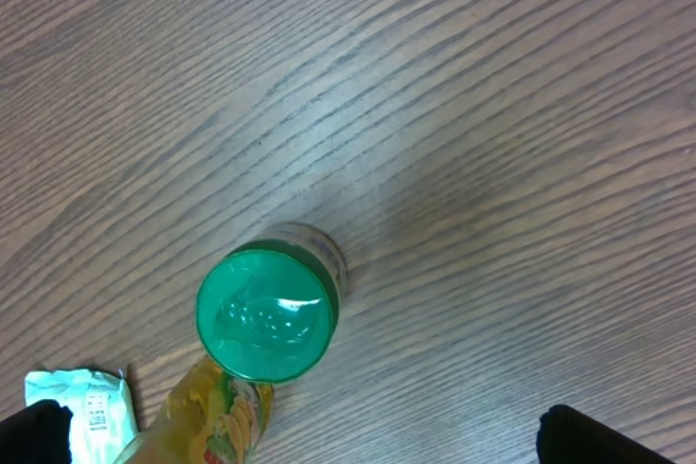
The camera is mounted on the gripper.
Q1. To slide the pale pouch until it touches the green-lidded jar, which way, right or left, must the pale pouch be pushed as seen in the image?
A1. right

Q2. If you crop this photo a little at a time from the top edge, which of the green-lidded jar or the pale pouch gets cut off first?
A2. the green-lidded jar

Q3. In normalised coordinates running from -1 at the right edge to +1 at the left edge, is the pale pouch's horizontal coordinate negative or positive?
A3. positive

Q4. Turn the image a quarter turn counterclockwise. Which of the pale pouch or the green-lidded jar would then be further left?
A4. the green-lidded jar

